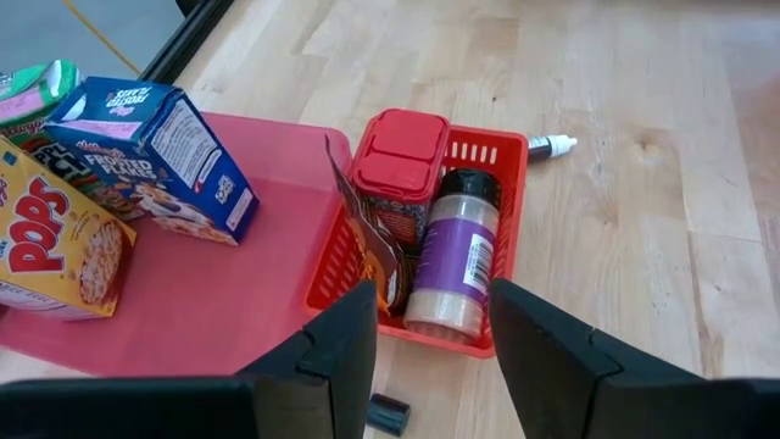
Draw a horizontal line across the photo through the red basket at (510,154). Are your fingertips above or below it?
Below
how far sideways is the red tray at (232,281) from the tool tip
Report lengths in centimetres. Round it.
Left: 13 cm
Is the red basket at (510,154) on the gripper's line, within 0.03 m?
Nope
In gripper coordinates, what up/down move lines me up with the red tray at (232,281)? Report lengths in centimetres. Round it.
Down: 9 cm
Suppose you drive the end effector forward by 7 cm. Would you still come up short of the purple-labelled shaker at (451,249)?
Yep
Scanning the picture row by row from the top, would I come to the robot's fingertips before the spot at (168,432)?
Yep
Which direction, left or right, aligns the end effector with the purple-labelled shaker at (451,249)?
Right
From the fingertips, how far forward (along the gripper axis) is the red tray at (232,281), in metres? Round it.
About 0.17 m
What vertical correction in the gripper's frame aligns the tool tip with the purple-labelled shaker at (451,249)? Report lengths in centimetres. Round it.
Down: 4 cm
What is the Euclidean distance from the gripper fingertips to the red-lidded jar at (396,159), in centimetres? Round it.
About 14 cm
